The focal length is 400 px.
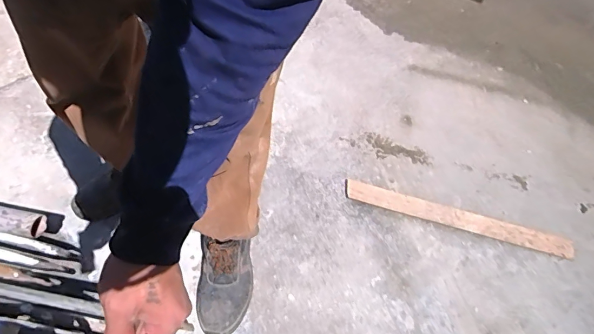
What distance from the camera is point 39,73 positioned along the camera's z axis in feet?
1.924

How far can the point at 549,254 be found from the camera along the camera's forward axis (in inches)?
38.22

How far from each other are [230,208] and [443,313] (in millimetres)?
539

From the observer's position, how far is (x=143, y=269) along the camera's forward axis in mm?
325

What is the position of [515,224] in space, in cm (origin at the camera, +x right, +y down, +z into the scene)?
(56.0, 14.6, 102.1)

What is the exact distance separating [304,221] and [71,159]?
62.2cm

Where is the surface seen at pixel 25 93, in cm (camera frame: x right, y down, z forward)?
(-76.3, -20.7, 111.9)

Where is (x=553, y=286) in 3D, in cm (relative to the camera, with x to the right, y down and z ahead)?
(60.1, 28.1, 93.5)

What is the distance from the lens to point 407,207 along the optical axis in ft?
3.382

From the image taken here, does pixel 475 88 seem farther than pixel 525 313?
Yes

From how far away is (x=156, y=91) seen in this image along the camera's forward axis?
0.311 m

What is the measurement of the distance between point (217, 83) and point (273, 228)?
2.355 ft

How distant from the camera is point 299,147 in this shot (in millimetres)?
1123

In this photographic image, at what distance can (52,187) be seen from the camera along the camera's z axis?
986 millimetres

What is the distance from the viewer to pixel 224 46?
27.6cm

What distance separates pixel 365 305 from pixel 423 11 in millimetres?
1147

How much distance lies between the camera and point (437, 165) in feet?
3.642

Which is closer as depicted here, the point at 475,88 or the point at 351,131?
the point at 351,131

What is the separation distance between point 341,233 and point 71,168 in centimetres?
70.4

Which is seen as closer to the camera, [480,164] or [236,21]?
[236,21]

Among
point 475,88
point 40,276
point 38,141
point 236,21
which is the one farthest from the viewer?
point 475,88

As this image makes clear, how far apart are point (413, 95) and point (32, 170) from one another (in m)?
1.090

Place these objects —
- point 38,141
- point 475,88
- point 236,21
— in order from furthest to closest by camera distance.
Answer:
point 475,88 > point 38,141 > point 236,21
